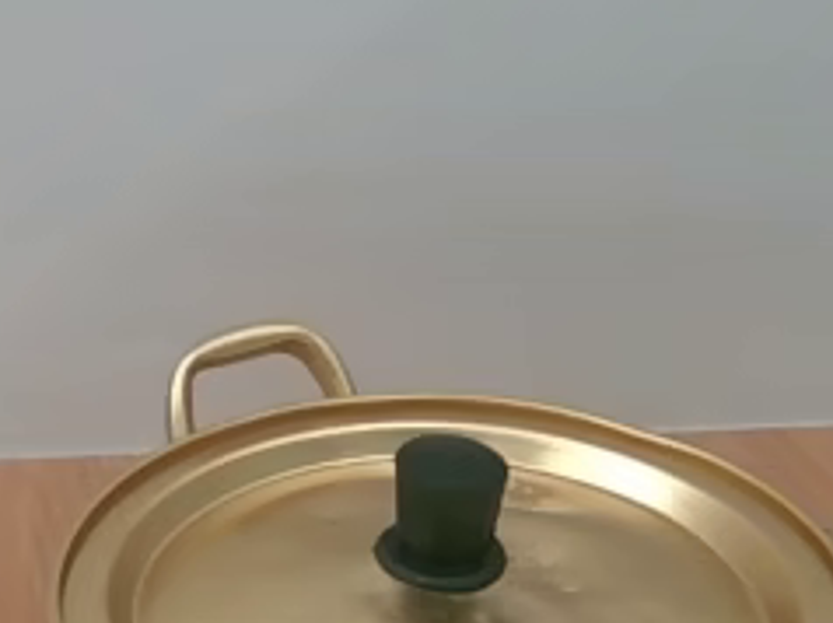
Q1. 46 mm wide hole, the black knob pass or not
A1. Yes.

Q2. The length of the black knob is what? (Unit: millimetres)
A2. 32 mm.

